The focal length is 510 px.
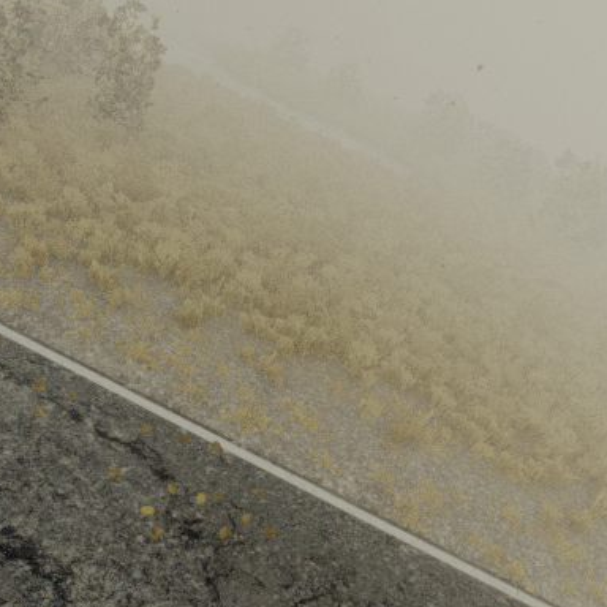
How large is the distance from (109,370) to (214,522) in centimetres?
280

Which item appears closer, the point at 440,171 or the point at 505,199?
the point at 505,199

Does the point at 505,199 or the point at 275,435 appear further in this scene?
the point at 505,199

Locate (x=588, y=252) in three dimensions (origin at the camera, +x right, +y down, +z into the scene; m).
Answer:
(13.19, -2.22, 24.23)

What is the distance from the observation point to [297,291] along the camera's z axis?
9.82 m

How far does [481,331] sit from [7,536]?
398 inches

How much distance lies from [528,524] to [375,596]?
3419mm

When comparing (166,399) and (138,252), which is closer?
(166,399)

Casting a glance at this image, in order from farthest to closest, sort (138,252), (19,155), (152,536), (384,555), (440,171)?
1. (440,171)
2. (19,155)
3. (138,252)
4. (384,555)
5. (152,536)

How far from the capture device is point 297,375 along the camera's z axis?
8.46 m

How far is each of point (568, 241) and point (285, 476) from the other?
21.4 metres

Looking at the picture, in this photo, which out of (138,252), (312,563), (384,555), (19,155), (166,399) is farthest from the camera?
(19,155)

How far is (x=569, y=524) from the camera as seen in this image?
767cm

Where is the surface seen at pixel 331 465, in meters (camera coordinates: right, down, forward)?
(0.39, 2.31, 6.93)

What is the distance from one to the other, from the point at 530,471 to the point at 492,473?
2.04ft

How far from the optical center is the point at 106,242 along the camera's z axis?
30.9 feet

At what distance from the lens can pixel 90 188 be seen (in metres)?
11.3

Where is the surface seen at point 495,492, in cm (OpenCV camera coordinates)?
(302, 300, 772)

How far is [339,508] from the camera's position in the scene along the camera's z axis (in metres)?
6.13

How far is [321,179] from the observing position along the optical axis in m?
18.3

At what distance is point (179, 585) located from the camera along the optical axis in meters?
4.51

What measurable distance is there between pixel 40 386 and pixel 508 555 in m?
6.57

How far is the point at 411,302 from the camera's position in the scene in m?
12.1
